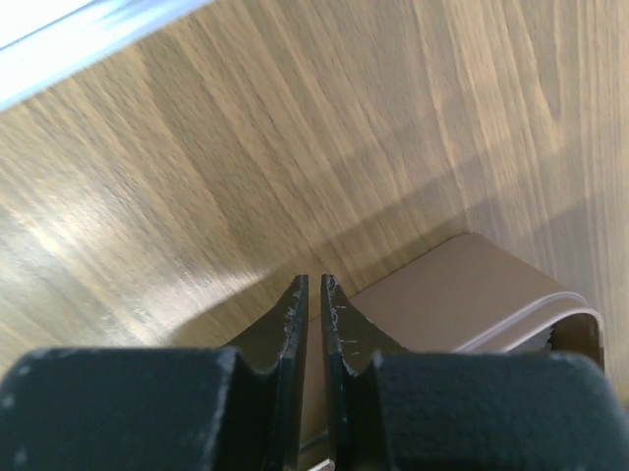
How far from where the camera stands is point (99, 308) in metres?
0.140

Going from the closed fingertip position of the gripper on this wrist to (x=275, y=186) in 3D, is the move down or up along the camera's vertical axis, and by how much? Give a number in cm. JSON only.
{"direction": "up", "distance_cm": 3.7}

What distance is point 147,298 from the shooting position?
144mm

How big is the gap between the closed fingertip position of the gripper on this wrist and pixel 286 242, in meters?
0.019

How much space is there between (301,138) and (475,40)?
76 mm

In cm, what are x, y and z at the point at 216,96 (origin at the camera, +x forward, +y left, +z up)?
(12.3, 3.3, 4.6)

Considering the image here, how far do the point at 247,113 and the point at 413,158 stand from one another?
68mm

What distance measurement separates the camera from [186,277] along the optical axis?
0.477 feet

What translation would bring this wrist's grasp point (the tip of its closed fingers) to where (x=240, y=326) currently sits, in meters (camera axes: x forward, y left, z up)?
(0.013, 0.031, -0.019)

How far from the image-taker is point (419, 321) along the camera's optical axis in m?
0.150

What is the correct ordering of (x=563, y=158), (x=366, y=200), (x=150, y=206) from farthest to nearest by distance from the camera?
1. (x=563, y=158)
2. (x=366, y=200)
3. (x=150, y=206)

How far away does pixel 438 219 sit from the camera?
17.1cm

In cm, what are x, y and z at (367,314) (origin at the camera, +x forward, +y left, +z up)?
(16.4, -2.1, -3.2)

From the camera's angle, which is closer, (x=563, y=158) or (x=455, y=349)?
(x=455, y=349)

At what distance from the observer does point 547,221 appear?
0.194m

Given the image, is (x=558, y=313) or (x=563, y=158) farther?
(x=563, y=158)

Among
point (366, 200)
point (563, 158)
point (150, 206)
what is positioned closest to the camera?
point (150, 206)

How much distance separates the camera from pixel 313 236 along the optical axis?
6.10 inches

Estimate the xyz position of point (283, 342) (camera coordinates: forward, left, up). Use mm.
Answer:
(84, 7, -23)

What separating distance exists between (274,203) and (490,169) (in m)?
0.097

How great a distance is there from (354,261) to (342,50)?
0.272 ft

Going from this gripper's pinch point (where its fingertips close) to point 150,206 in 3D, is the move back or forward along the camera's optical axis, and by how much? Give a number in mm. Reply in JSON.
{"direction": "back", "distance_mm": 19}

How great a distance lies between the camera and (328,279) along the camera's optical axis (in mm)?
139

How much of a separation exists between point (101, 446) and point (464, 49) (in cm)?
15.9

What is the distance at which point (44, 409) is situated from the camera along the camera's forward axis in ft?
0.102

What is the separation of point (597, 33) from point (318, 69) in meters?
0.122

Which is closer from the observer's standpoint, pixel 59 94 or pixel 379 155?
pixel 59 94
